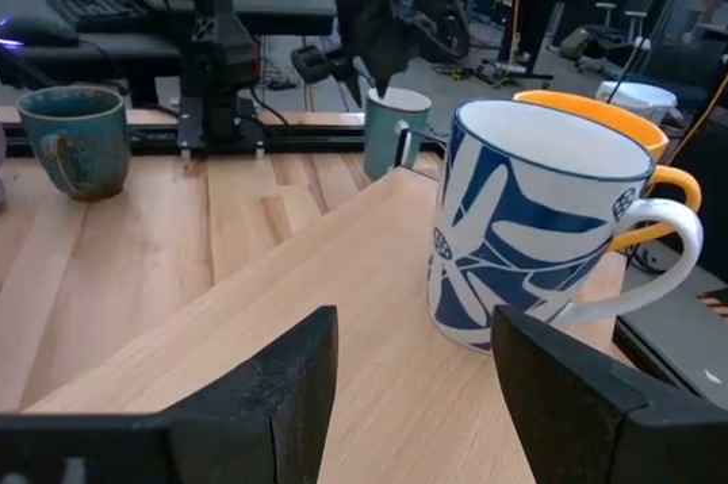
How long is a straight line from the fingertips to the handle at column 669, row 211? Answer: 121 mm
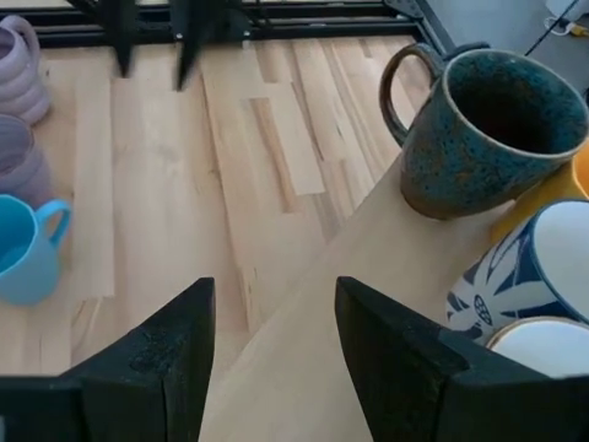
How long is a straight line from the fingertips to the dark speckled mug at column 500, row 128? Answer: 303 mm
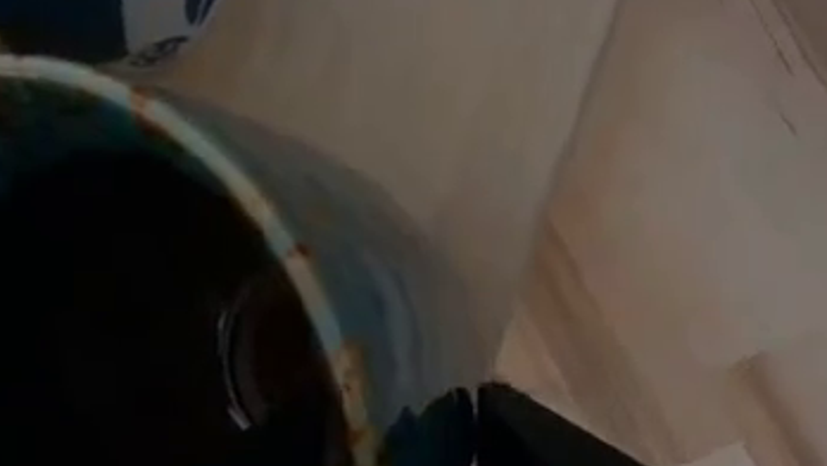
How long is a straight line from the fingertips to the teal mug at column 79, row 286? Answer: 80 mm
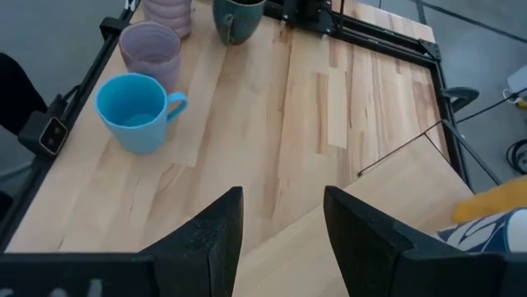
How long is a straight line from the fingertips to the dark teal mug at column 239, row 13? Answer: 445 mm
